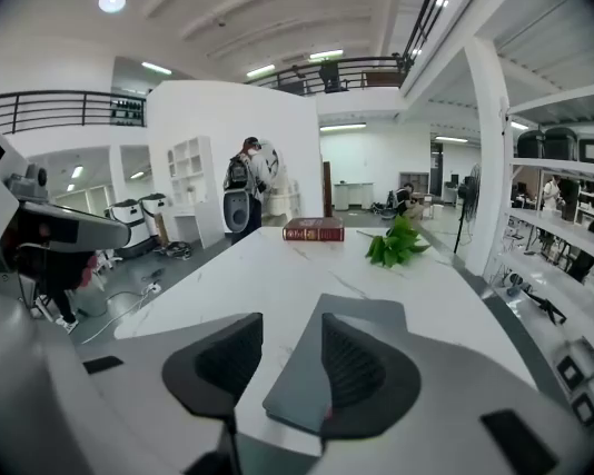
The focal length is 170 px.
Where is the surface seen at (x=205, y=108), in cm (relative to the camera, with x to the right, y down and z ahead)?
(-157.8, -221.4, 221.4)

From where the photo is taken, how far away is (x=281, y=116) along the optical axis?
6.801 feet

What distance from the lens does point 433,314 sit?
0.778 ft

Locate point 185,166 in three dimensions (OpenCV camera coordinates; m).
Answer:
(-2.137, -1.348, 2.690)

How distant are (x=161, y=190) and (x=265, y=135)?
8.830 feet

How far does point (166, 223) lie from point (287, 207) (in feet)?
7.74

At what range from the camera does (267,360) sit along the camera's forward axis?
201mm

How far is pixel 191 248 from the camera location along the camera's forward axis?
2.69 meters

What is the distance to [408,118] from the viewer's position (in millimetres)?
3349

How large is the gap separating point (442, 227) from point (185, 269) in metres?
4.82

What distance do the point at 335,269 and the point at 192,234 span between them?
3.28 meters

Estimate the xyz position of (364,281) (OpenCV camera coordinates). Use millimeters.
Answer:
(150, 100, 357)

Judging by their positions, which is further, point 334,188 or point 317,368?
point 334,188

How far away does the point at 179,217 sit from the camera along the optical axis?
263.3 cm

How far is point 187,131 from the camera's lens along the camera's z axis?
2.43m

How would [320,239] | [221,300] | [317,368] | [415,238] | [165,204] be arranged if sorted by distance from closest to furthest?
[317,368] → [221,300] → [415,238] → [320,239] → [165,204]

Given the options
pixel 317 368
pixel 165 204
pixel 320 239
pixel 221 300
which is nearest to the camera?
pixel 317 368

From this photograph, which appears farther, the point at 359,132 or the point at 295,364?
the point at 359,132

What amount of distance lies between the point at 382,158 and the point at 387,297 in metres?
4.81

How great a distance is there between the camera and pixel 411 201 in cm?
338.0

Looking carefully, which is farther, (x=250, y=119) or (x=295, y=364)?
(x=250, y=119)

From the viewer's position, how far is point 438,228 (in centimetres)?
294.7

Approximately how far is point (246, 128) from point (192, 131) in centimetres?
114.0
